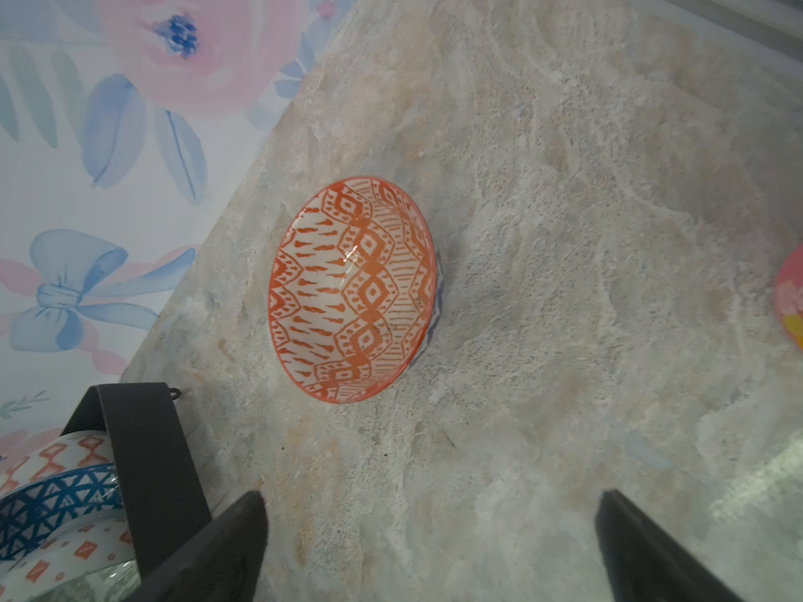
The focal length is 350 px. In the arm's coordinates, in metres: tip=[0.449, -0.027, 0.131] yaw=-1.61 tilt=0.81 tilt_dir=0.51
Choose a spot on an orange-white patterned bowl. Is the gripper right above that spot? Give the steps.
Orange-white patterned bowl: pixel (356, 266)
Where the gripper would land: (527, 447)
Gap right in the image: about -0.106 m
Gap up in the image: about 0.108 m
Image right, in the arm's axes = (cos(yaw), sin(yaw)) = (cos(-1.61), sin(-1.61)) = (-0.039, -0.999)
Image up, in the arm's axes = (-sin(yaw), cos(yaw)) = (0.999, -0.039)
Move = gap right * image right + gap up * image up = -0.106 * (-0.039, -0.999) + 0.108 * (0.999, -0.039) = (0.112, 0.102) m
Goal = tip + move = (0.449, -0.027) + (0.112, 0.102) = (0.561, 0.075) m
Distance to move = sqrt(0.112^2 + 0.102^2) = 0.151 m
Lined up (within 0.02 m)? 0.151 >= 0.02, so no
